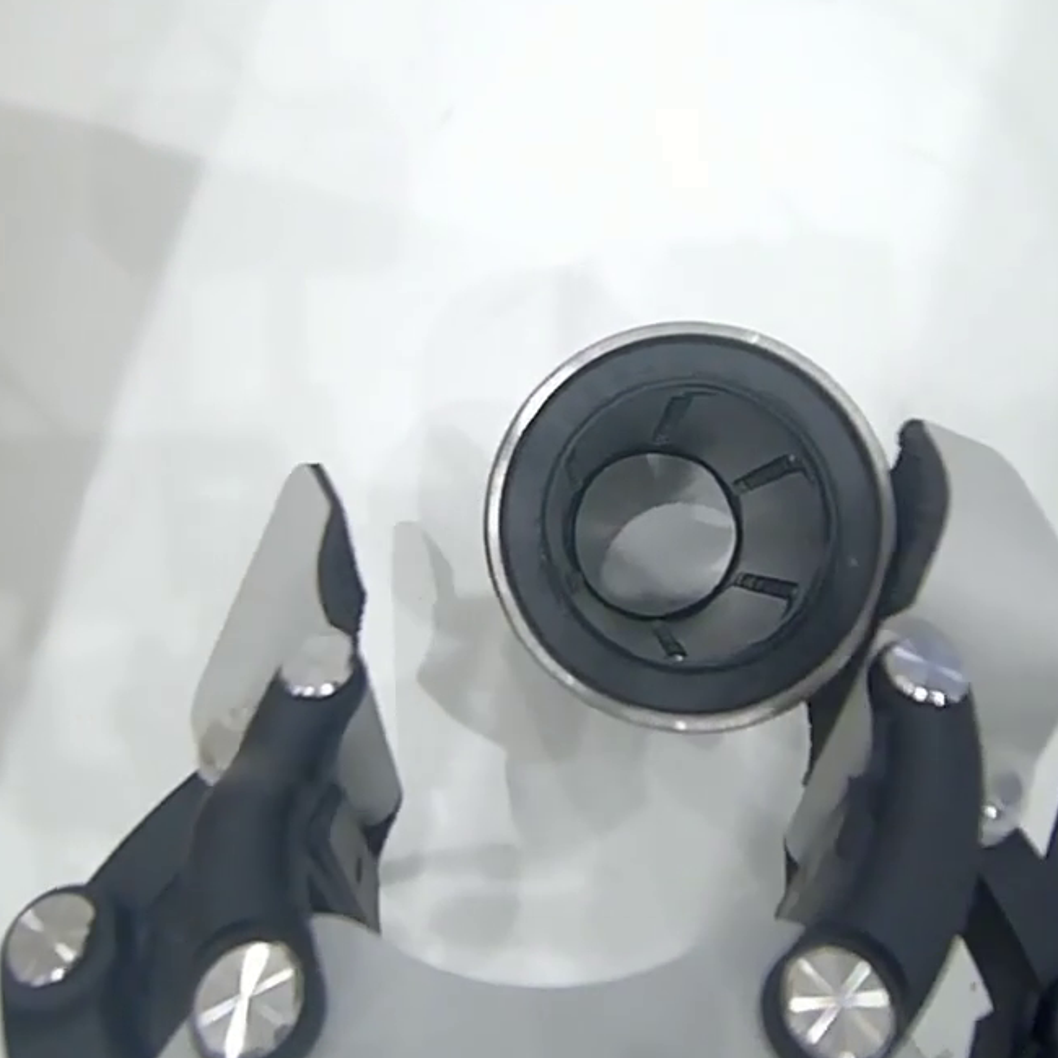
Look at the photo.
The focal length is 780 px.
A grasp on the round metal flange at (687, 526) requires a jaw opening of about 0.050 metres.
